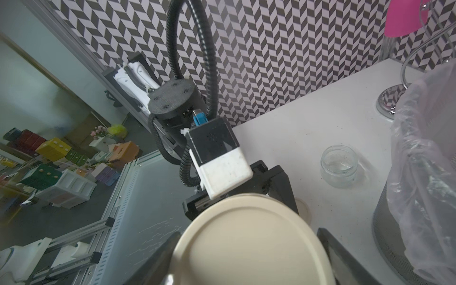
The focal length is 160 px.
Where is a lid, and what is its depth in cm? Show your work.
Location: (249, 241)
Opposite edges: (180, 239), (318, 239)
Size in pixels = 318 - 180 = 138 px
Real size ≈ 6.6 cm
Depth = focal length · real size / size in pixels = 160 · 6.6 / 138 = 7.7 cm
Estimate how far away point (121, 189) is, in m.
0.69
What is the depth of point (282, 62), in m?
0.61
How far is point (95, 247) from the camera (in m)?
0.54
